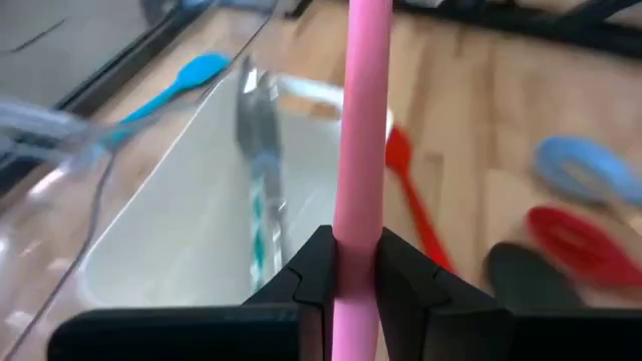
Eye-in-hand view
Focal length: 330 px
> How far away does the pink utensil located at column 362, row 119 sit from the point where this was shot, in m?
0.091 metres
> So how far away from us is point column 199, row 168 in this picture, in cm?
24.4 centimetres
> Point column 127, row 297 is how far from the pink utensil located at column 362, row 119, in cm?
18.0 centimetres
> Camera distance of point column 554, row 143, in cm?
33.9 centimetres
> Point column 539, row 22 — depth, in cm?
46.4 centimetres
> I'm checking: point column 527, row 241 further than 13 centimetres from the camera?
yep
